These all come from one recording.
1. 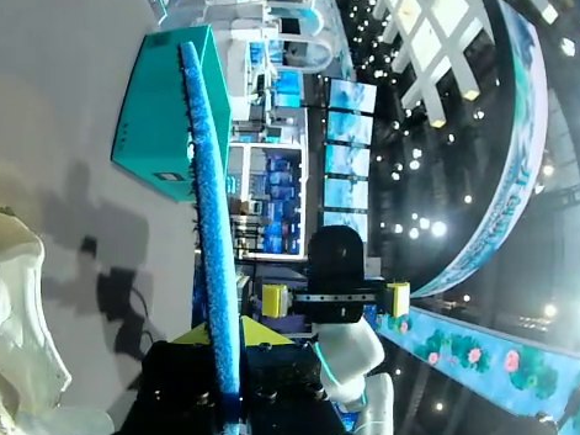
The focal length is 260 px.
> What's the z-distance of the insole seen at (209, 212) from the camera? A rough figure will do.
Its depth is about 7 cm.
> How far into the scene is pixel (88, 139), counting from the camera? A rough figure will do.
Looks like 28 cm.
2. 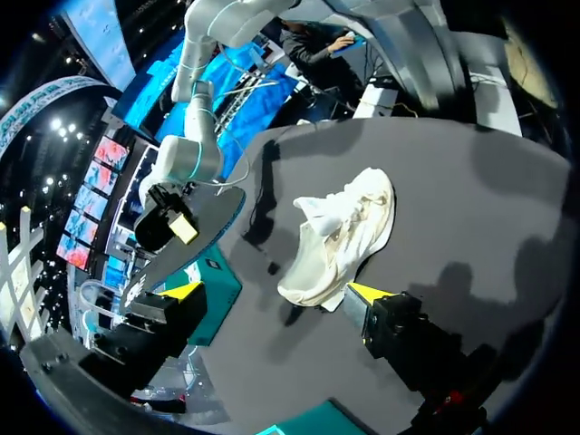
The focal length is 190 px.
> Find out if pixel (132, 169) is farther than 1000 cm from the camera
No
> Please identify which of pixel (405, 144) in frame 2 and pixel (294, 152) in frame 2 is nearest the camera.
Pixel (405, 144) in frame 2.
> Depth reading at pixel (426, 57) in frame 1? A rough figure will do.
The depth is 473 cm.
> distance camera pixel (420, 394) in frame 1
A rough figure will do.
Approximately 399 cm.
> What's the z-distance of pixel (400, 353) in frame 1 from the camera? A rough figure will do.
The camera is 499 cm from pixel (400, 353) in frame 1.
